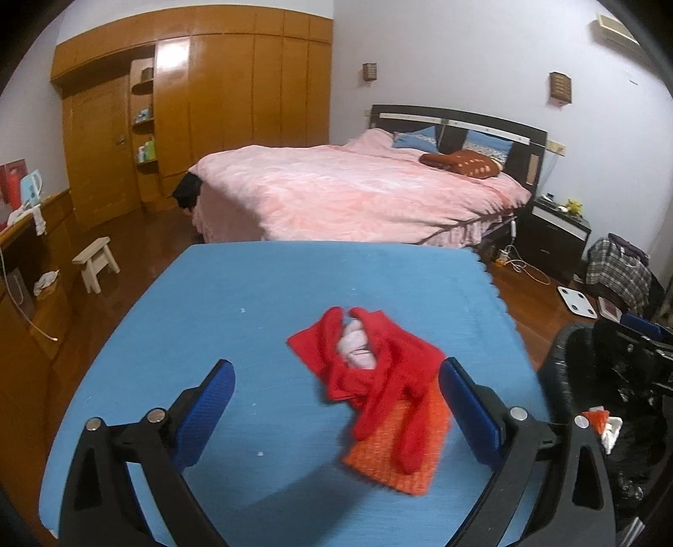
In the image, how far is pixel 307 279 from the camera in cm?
39.0

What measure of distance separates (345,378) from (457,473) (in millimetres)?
134

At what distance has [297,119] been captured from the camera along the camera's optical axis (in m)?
2.811

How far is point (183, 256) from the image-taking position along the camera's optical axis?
17.47 inches

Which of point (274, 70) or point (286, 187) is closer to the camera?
point (286, 187)

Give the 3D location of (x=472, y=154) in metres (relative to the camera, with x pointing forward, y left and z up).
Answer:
(1.525, -0.997, 0.977)

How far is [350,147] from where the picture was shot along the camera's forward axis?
219.3cm

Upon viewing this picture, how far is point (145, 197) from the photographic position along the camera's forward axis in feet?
7.467

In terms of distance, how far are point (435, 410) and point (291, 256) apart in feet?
1.123

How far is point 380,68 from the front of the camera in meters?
2.127

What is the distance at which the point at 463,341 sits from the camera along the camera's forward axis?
28.9cm

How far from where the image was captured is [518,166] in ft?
4.910

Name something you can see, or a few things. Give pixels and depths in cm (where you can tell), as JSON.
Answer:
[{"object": "pink bed", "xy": [358, 189], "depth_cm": 72.1}, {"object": "dark nightstand", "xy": [555, 236], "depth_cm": 127.1}, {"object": "small white stool", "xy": [95, 261]}, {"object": "orange knitted cloth", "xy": [382, 459], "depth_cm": 16.0}, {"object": "blue table mat", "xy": [261, 303], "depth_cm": 33.8}, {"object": "white scale", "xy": [577, 299]}]

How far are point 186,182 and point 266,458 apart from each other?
5.660ft

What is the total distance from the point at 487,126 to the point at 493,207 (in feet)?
3.991

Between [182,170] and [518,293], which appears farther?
[182,170]

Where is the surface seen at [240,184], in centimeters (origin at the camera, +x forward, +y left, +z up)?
(74.2, 30.9, 33.0)

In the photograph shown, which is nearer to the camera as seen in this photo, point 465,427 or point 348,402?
point 465,427
